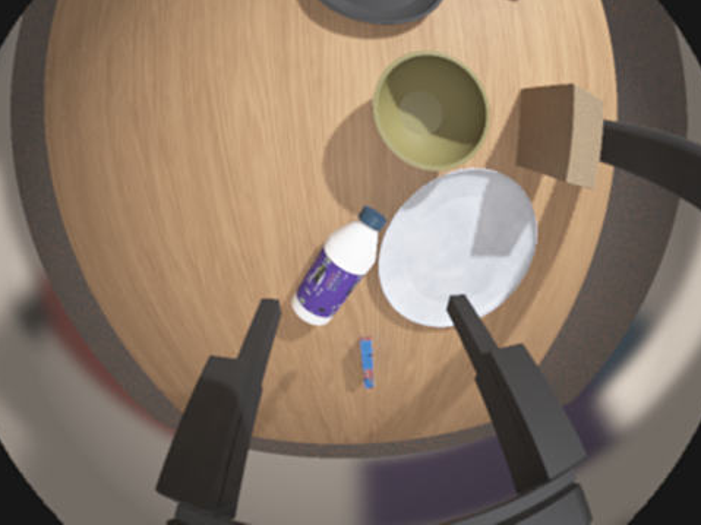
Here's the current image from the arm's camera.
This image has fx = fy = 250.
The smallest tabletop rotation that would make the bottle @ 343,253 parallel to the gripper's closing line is 59°.
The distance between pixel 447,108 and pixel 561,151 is 13.5 cm.
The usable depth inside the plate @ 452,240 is 1.4 cm.
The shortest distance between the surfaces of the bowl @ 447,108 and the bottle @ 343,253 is 6.4 cm.
